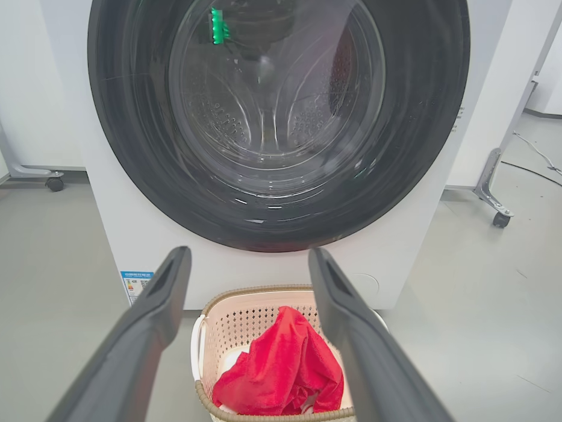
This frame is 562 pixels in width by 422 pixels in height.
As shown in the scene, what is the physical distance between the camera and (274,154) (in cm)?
48.7

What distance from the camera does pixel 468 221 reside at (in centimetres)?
108.5

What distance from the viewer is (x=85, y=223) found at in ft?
2.83

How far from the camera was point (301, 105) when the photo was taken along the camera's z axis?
0.45 meters

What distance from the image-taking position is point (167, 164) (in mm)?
422

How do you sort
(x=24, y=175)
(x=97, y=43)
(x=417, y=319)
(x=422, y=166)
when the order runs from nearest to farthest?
1. (x=97, y=43)
2. (x=422, y=166)
3. (x=417, y=319)
4. (x=24, y=175)

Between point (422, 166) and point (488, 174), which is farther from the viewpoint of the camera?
point (488, 174)

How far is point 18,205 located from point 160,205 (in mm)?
873

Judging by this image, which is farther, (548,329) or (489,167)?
(489,167)

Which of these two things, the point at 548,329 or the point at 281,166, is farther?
the point at 548,329

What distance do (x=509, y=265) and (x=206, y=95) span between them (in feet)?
3.12

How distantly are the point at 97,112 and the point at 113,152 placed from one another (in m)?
0.06

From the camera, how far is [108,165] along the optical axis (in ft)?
1.40

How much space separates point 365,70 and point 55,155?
3.476ft

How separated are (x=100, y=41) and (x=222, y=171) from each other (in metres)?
0.24

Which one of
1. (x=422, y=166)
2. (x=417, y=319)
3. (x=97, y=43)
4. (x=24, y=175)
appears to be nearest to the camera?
(x=97, y=43)

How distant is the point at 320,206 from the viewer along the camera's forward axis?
0.47 metres

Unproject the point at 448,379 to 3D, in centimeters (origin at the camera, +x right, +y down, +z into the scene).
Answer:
(30.9, 31.2, 56.6)

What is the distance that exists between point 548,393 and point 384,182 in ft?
1.70

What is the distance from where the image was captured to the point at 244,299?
52.0 centimetres

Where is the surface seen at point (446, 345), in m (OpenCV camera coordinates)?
(0.339, 0.278, 0.631)

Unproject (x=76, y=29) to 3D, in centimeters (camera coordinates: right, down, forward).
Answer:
(-25.1, -22.4, 33.0)

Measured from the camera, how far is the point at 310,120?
464mm
